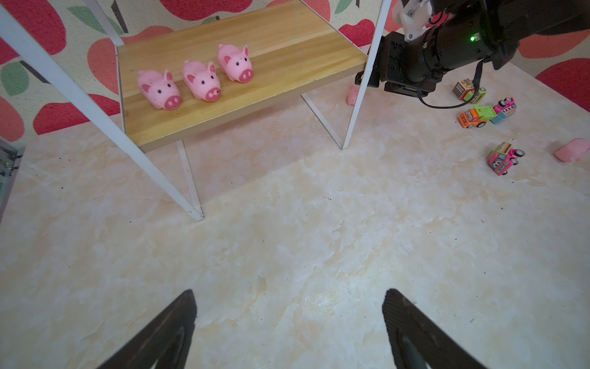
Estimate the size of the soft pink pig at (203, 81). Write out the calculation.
Real size: about 3.4 cm
Opposite edges: (184, 81), (218, 81)
Apparent size = 218 - 184 = 34 px
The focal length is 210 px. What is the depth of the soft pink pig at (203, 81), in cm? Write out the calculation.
Distance from the camera = focal length * real size / apparent size = 210 * 3.4 / 34 = 21.0 cm
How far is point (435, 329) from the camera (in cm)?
6.8
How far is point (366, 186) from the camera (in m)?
0.359
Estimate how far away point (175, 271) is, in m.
0.296
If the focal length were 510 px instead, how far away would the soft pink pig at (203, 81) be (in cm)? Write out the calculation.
Distance from the camera = focal length * real size / apparent size = 510 * 3.4 / 34 = 51.0 cm
